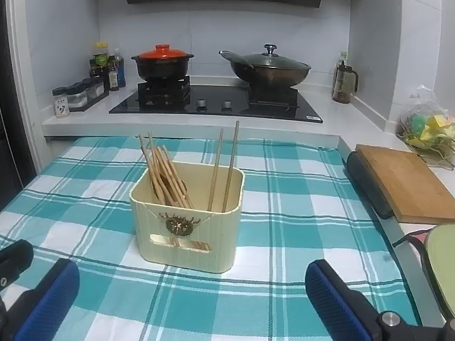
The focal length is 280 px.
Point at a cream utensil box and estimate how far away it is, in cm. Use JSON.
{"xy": [196, 237], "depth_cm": 38.1}
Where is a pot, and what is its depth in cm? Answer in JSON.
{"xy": [263, 70], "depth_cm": 85.9}
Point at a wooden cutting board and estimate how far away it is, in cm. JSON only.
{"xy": [417, 197], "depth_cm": 42.3}
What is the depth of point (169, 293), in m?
0.385
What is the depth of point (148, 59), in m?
0.955
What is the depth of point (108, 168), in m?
0.709
